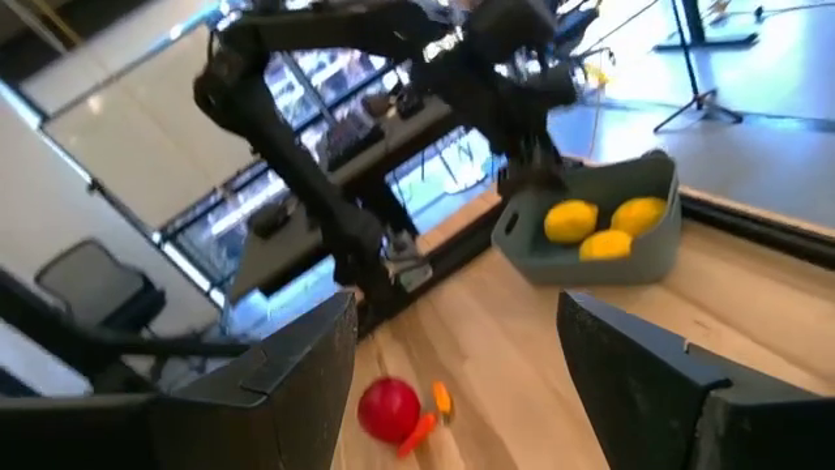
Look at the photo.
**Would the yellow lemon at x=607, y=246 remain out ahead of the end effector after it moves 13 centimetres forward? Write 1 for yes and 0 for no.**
1

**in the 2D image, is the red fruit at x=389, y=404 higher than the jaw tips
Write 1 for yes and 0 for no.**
0

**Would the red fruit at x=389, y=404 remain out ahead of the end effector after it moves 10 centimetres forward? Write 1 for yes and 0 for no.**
1

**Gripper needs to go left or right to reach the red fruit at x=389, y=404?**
left

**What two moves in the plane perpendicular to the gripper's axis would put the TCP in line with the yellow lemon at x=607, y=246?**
right: 18.4 centimetres, down: 11.5 centimetres

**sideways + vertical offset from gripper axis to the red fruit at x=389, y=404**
left: 5.0 centimetres, down: 26.9 centimetres

